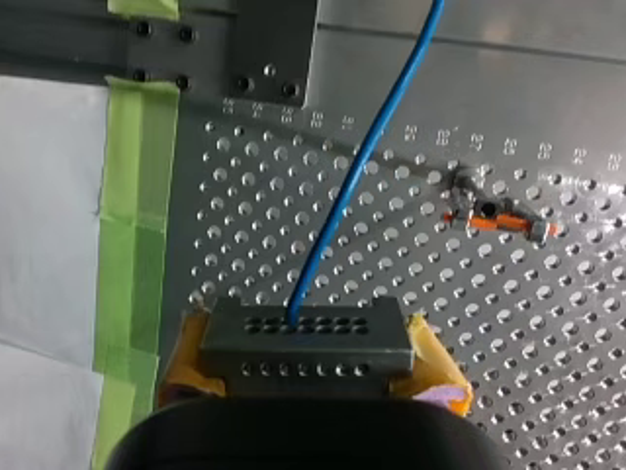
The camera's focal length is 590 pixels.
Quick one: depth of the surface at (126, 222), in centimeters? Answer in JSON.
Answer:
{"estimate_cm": 41.6}
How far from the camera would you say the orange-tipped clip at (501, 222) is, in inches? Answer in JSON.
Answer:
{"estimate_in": 8.5}
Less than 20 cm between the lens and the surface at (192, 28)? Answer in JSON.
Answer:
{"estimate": false}
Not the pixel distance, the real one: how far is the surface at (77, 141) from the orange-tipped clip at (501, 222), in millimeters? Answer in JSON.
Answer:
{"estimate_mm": 312}
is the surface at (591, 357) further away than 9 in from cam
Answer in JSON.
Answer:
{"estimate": true}
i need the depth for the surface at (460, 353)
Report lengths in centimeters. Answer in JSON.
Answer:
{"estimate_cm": 39.2}
